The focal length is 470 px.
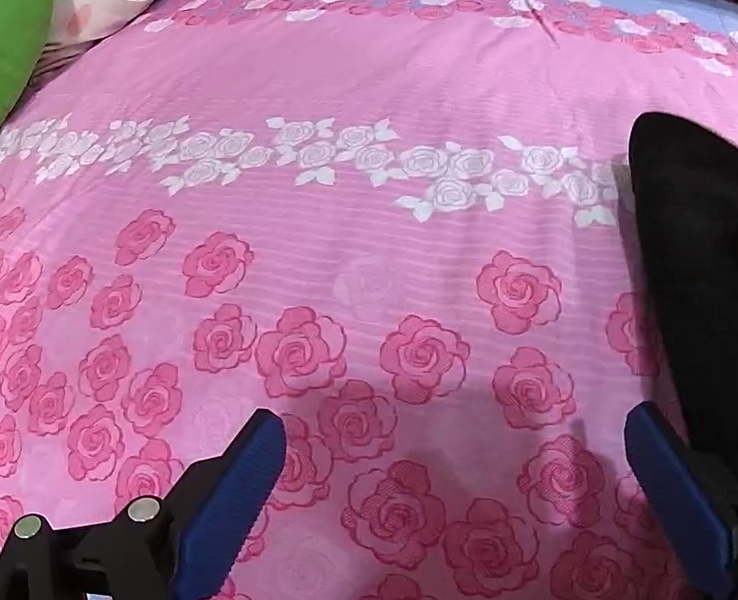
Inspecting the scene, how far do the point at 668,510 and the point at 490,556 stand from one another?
74 mm

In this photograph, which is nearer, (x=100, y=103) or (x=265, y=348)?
(x=265, y=348)

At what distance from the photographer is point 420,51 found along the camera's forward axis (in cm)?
33.0

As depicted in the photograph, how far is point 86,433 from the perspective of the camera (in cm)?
17.7

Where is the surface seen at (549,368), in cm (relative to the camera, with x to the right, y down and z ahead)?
(7.0, 2.7, 17.3)

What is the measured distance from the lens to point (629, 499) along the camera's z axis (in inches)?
5.43

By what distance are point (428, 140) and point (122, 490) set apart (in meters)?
0.238

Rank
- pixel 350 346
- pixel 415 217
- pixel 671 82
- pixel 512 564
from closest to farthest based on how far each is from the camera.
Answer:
1. pixel 512 564
2. pixel 350 346
3. pixel 415 217
4. pixel 671 82

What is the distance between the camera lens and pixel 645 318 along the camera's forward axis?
0.179m

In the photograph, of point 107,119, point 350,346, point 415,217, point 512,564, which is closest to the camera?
point 512,564

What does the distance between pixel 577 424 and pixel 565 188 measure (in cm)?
12.9

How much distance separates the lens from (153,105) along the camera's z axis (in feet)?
1.082

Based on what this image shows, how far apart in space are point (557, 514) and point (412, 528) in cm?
5.0

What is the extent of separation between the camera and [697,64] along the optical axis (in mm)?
304

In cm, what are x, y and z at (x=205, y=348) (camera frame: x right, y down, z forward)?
(-7.2, 2.1, 19.7)

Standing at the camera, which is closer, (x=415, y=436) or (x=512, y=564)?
(x=512, y=564)

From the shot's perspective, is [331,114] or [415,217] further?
[331,114]

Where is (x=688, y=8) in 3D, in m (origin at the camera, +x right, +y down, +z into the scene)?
(0.357, -0.344, 0.373)

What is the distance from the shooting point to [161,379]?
0.190 meters

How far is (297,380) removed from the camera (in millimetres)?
183

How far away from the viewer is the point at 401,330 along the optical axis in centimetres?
19.2

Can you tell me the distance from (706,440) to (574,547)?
0.196 ft

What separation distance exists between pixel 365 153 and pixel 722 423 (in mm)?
224
